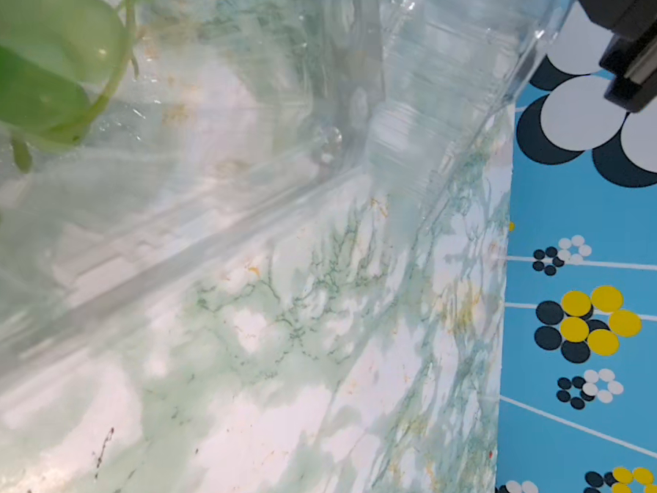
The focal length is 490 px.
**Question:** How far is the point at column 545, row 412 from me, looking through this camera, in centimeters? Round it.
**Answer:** Looks like 70 cm.

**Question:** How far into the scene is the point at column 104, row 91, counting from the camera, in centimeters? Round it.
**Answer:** Looks like 14 cm.

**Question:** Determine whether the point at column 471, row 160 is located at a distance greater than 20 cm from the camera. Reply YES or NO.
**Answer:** YES

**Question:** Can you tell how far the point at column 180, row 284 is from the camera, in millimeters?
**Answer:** Looks like 174 mm.

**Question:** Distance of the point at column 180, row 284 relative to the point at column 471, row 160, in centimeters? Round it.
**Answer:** About 37 cm, straight-line.

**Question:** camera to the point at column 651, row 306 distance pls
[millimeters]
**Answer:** Its depth is about 652 mm.

